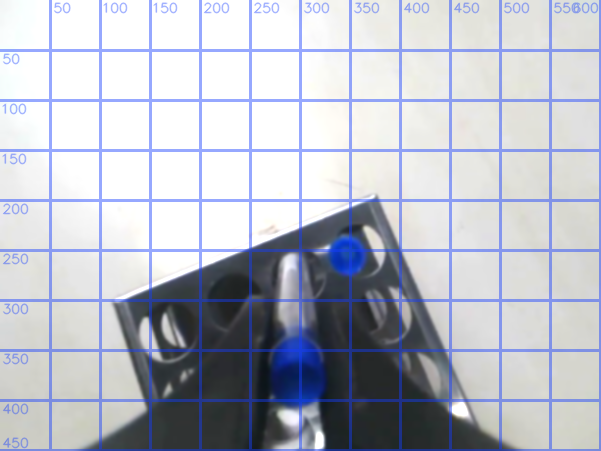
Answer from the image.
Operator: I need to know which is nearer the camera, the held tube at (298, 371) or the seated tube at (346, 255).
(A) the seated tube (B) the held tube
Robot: (B) the held tube
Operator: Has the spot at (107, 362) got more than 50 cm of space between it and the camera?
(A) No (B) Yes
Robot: (A) No
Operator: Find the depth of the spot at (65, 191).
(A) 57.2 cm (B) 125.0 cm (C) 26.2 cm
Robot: (C) 26.2 cm
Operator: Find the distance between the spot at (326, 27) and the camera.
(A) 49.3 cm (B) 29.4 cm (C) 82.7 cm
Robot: (B) 29.4 cm
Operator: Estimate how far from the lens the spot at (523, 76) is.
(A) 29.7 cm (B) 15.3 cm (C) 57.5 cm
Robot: (A) 29.7 cm
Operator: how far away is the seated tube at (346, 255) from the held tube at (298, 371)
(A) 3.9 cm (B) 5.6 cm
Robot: (B) 5.6 cm
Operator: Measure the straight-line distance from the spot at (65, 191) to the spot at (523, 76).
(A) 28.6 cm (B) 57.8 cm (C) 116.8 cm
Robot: (A) 28.6 cm
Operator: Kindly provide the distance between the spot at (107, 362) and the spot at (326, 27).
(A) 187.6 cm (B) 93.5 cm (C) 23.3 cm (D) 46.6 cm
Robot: (C) 23.3 cm
